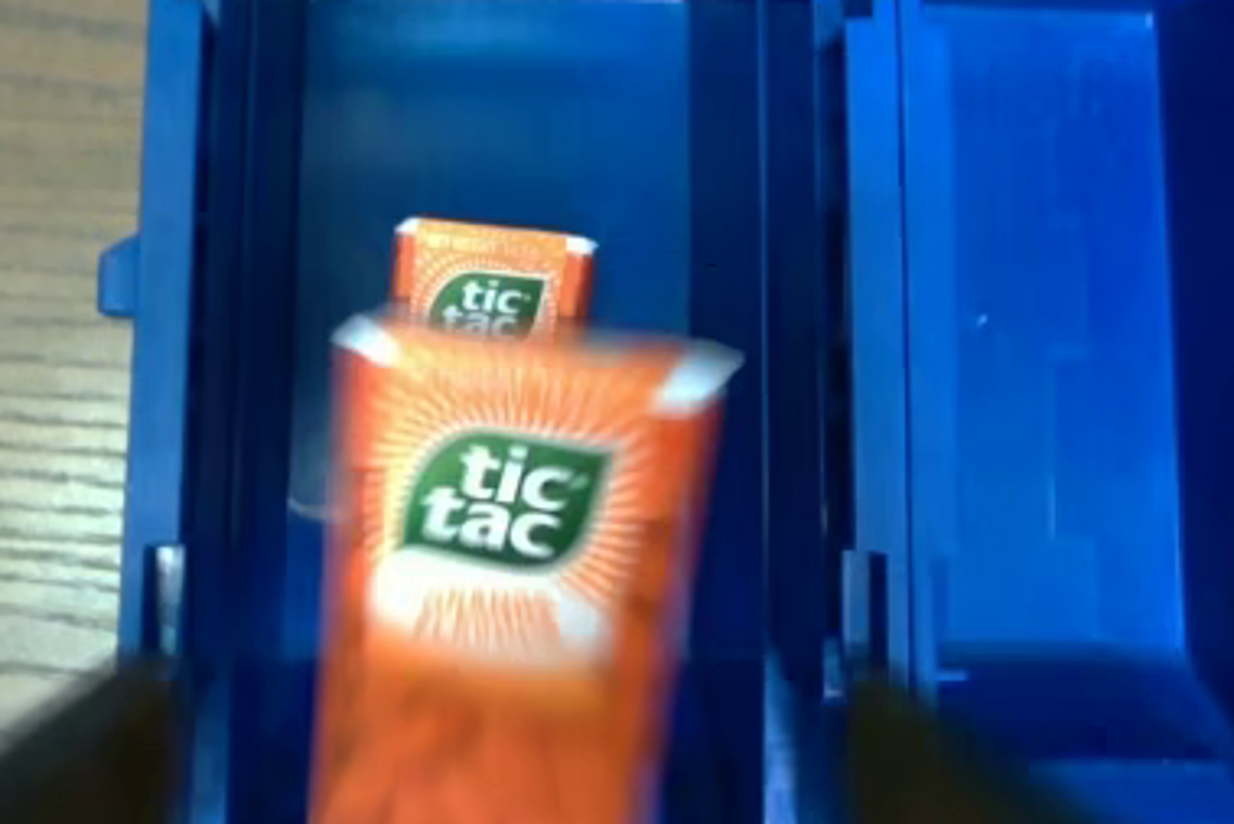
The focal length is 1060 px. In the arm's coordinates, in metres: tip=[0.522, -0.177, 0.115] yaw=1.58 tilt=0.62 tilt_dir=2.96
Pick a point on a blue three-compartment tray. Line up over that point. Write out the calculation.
Blue three-compartment tray: pixel (1004, 50)
Going straight down, the gripper lands at: (443, 593)
Gap right in the picture ≈ 0.114 m
Gap up in the picture ≈ 0.114 m
Picture right, in the arm's axes = (cos(yaw), sin(yaw)) = (cos(1.58), sin(1.58)) = (-0.009, 1.000)
Picture up, in the arm's axes = (-sin(yaw), cos(yaw)) = (-1.000, -0.009)
Move = gap right * picture right + gap up * picture up = 0.114 * (-0.009, 1.000) + 0.114 * (-1.000, -0.009) = (-0.115, 0.113) m
New position = tip + move = (0.522, -0.177) + (-0.115, 0.113) = (0.407, -0.064) m
Length of the move = sqrt((-0.115)^2 + 0.113^2) = 0.161 m
Lined up already (within 0.02 m)? 0.161 >= 0.02, so no
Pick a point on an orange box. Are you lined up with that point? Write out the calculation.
Orange box: pixel (490, 281)
Going straight down, the gripper lands at: (443, 593)
Gap right in the picture ≈ 0.006 m
Gap up in the picture ≈ 0.057 m
Picture right, in the arm's axes = (cos(yaw), sin(yaw)) = (cos(1.58), sin(1.58)) = (-0.009, 1.000)
Picture up, in the arm's axes = (-sin(yaw), cos(yaw)) = (-1.000, -0.009)
Move = gap right * picture right + gap up * picture up = 0.006 * (-0.009, 1.000) + 0.057 * (-1.000, -0.009) = (-0.057, 0.005) m
New position = tip + move = (0.522, -0.177) + (-0.057, 0.005) = (0.465, -0.172) m
Length of the move = sqrt((-0.057)^2 + 0.005^2) = 0.057 m
Lined up (within 0.02 m)? 0.057 >= 0.02, so no
